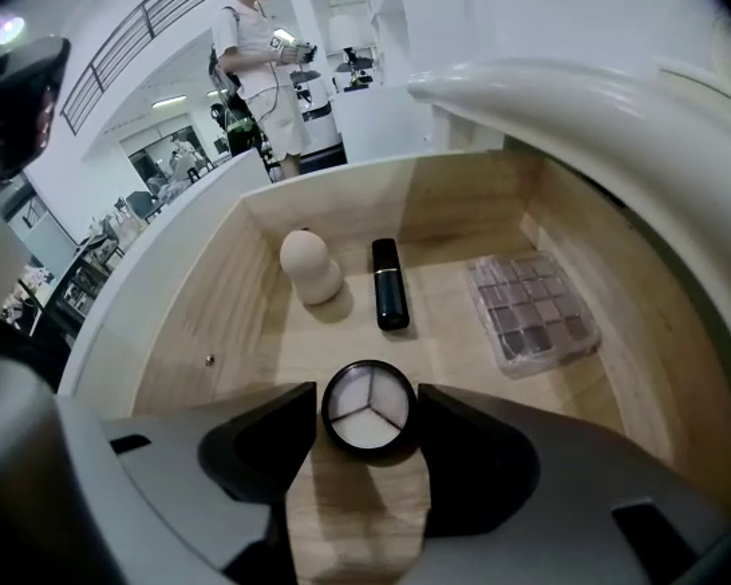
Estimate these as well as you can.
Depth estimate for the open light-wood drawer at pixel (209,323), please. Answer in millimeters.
103 millimeters
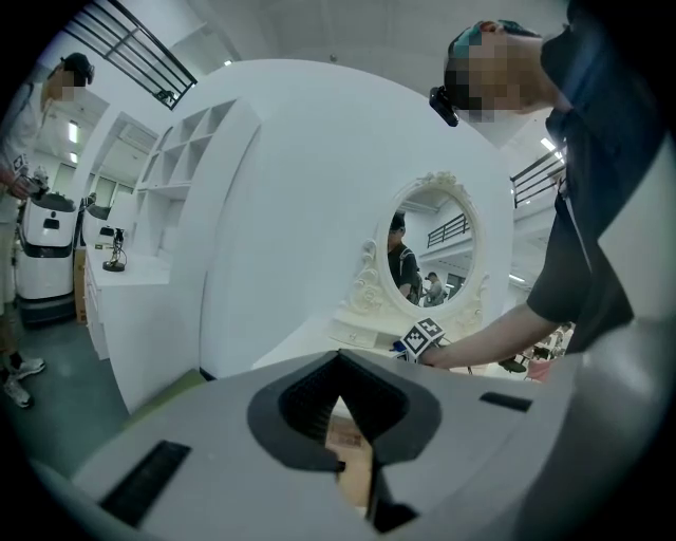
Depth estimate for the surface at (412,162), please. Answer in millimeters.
672 millimeters
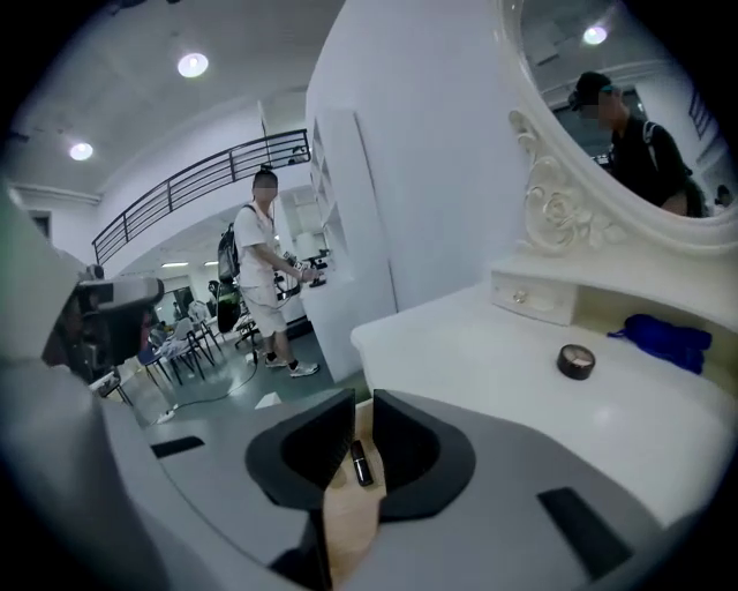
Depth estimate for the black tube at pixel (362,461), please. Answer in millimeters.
216 millimeters
